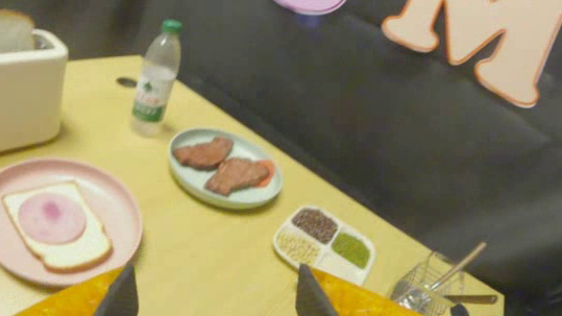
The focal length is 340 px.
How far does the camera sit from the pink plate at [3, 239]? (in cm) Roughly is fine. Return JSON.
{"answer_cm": 28}

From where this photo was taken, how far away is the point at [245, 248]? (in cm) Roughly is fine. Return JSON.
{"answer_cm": 47}

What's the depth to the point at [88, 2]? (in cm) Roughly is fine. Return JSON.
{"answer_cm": 73}

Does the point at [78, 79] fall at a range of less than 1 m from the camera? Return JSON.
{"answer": true}

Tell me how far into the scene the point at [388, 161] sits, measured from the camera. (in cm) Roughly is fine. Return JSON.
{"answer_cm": 69}

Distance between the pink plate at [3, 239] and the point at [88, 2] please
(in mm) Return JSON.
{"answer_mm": 781}

